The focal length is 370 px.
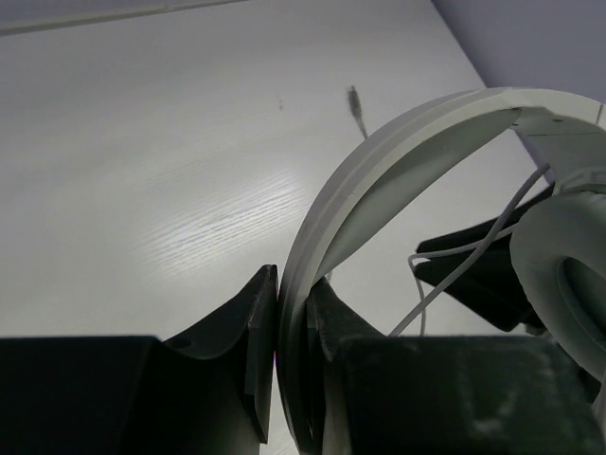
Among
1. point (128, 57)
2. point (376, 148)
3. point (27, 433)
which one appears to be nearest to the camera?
point (27, 433)

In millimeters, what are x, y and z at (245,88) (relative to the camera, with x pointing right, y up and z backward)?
(-88, 210, -539)

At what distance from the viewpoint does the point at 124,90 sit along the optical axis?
0.47 metres

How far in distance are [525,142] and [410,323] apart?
1.542 feet

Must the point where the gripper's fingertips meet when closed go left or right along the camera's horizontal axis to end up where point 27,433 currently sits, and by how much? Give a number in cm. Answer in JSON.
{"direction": "left", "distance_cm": 1.6}

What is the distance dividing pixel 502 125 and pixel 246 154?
415mm

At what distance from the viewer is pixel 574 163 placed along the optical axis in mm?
149

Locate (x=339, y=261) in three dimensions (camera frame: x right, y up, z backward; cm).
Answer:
(1.1, -0.9, -12.4)

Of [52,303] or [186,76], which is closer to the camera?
[52,303]

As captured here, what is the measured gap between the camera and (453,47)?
0.74m

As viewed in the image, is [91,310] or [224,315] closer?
[224,315]

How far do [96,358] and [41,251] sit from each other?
1.448 feet

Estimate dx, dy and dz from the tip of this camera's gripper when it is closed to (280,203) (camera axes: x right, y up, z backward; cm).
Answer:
(-2.8, 5.6, -35.6)

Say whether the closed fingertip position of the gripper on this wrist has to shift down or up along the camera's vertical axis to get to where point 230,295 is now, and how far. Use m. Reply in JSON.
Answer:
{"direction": "down", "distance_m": 0.059}

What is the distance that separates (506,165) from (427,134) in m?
0.68

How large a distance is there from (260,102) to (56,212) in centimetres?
30.1

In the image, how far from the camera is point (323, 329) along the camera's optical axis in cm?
8.3

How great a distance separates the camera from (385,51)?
0.67 m

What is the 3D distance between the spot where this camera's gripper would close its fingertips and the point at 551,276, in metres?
0.13

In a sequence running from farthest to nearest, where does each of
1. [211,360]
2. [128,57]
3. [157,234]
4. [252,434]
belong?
1. [128,57]
2. [157,234]
3. [252,434]
4. [211,360]

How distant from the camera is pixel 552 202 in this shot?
159 millimetres

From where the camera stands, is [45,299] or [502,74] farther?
[502,74]

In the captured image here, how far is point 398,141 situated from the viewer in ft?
0.37

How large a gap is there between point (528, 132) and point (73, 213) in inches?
17.22

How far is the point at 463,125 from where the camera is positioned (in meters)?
0.12

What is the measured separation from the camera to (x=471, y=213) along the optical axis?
62.5 cm

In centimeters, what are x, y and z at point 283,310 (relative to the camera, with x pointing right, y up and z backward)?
(-0.7, -2.4, -11.5)
